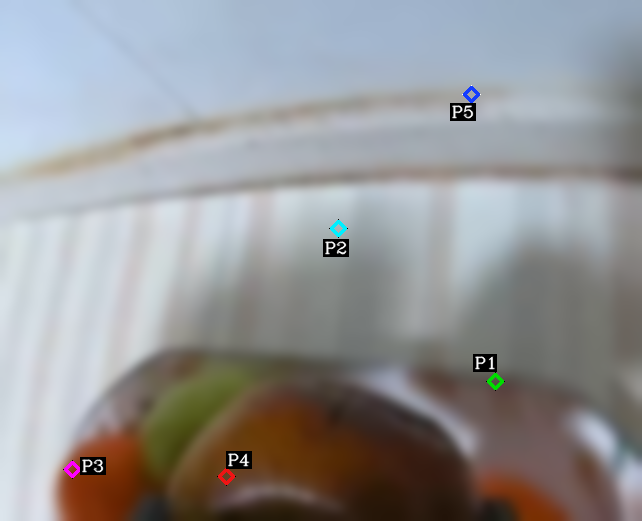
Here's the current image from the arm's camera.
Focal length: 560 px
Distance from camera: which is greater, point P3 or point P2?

Point P2, by depth.

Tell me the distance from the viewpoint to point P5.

0.208 m from the camera.

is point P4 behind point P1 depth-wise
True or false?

false

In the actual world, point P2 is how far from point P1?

Estimated: 0.103 m.

